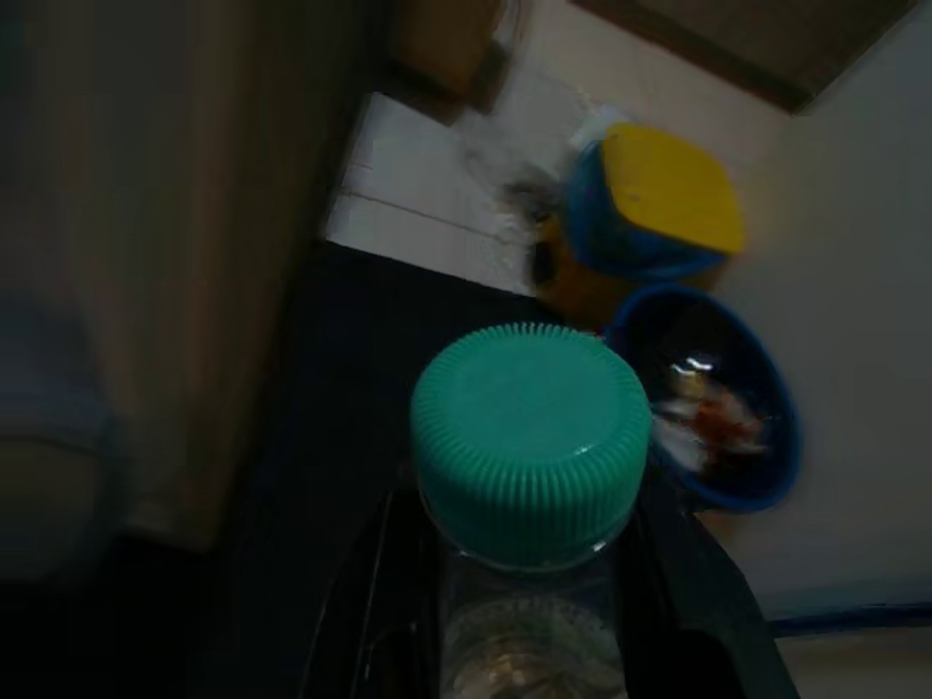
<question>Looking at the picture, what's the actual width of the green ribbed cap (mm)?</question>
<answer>28 mm.</answer>
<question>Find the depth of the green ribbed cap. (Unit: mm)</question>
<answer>68 mm.</answer>
